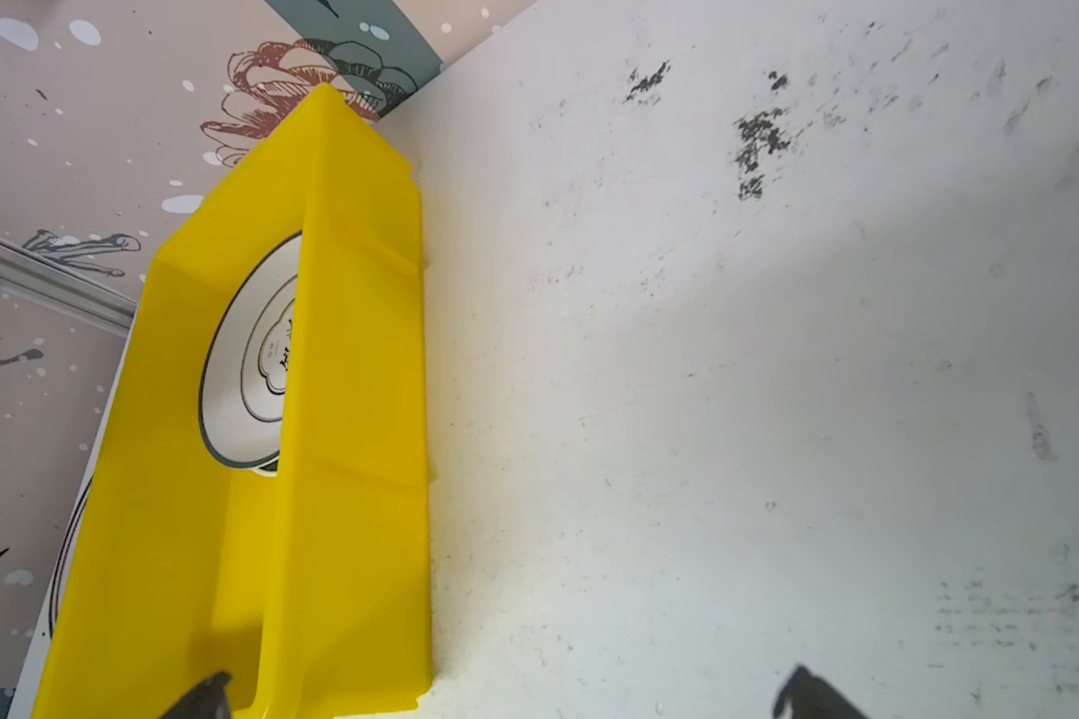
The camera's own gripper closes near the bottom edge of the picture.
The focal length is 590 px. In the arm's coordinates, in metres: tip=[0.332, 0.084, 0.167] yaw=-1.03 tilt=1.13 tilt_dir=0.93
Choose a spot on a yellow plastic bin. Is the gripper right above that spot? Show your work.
Yellow plastic bin: pixel (300, 534)
Spot straight below the gripper: (788, 717)
Offset right in the image ≈ -0.154 m
Offset up in the image ≈ 0.064 m
Image right, in the arm's axes = (cos(yaw), sin(yaw)) = (cos(-1.03), sin(-1.03)) = (0.515, -0.857)
Image up, in the arm's axes = (-sin(yaw), cos(yaw)) = (0.857, 0.515)
Move = offset right · image right + offset up · image up = -0.154 · (0.515, -0.857) + 0.064 · (0.857, 0.515) = (-0.024, 0.165) m
Target = tip + move = (0.332, 0.084) + (-0.024, 0.165) = (0.308, 0.249) m
Length of the move = √((-0.024)² + 0.165²) = 0.167 m
Lined up (within 0.02 m)? 0.167 ≥ 0.02, so no
